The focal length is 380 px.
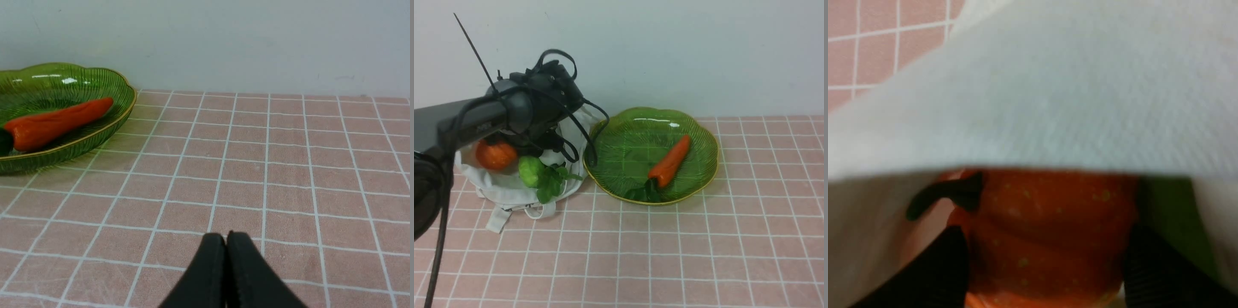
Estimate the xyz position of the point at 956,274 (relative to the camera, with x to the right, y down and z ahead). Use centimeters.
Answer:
(-2.0, 3.1, 10.0)

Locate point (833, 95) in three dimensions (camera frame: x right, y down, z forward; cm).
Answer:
(-15.6, -4.6, 30.9)

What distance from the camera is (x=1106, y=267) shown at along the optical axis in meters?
0.11

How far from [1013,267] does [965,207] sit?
0.02 meters

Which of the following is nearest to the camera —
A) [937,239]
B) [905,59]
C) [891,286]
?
[891,286]

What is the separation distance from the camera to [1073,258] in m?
0.11

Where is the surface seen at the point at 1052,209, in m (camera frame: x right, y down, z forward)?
(0.005, 0.015, 0.105)

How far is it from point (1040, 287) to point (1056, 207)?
0.071ft

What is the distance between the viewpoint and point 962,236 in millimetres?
109

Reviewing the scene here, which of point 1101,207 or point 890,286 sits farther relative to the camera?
point 1101,207

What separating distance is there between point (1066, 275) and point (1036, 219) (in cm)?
1.7

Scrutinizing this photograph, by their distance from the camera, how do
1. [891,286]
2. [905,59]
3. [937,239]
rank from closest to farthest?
[891,286] → [937,239] → [905,59]

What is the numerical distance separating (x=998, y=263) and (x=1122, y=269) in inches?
1.55

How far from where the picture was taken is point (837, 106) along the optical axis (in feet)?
1.00

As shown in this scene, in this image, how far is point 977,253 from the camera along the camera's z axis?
111 mm

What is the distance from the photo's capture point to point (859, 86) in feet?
0.95

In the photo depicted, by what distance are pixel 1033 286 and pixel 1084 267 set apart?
15mm

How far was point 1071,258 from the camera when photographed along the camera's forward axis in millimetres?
106

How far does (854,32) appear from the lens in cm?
29.8

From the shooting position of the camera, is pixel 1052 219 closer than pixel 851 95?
Yes

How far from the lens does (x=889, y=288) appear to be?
81 mm

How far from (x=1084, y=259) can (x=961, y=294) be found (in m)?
0.04

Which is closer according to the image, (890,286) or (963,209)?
(890,286)
